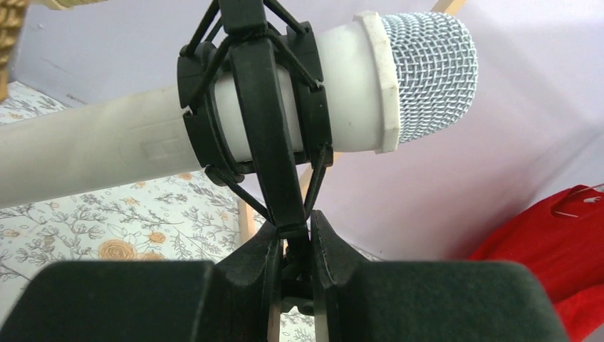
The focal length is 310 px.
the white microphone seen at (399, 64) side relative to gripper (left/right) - Right
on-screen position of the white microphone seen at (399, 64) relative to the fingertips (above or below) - Above
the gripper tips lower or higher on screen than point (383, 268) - Higher
